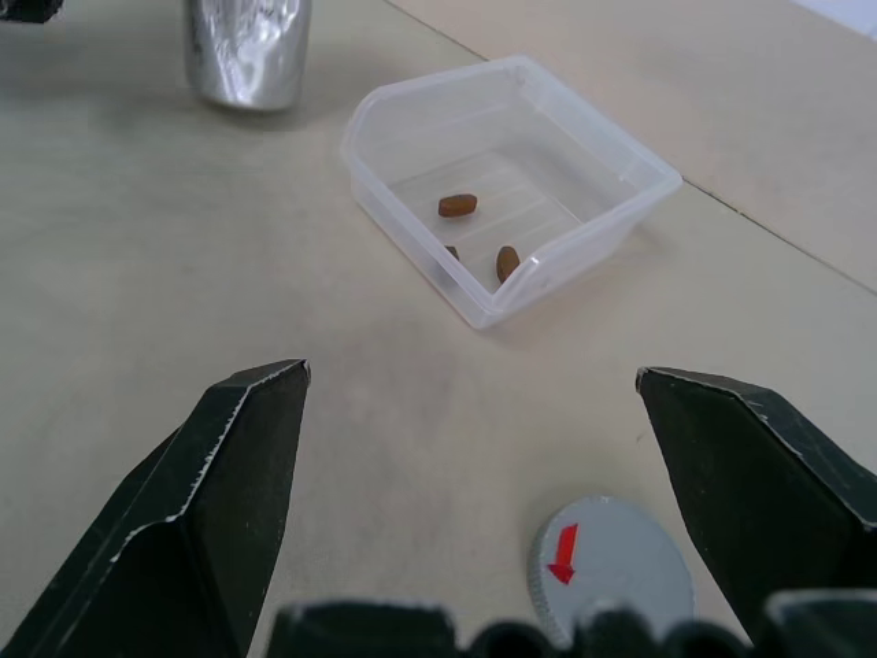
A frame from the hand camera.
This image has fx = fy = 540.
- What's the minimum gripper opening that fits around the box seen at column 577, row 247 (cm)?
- 11.0 cm
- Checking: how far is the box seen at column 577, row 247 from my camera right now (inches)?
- 7.9 in
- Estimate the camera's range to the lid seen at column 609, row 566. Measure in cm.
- 16.5 cm
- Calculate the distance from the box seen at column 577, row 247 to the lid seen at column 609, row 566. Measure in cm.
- 10.9 cm
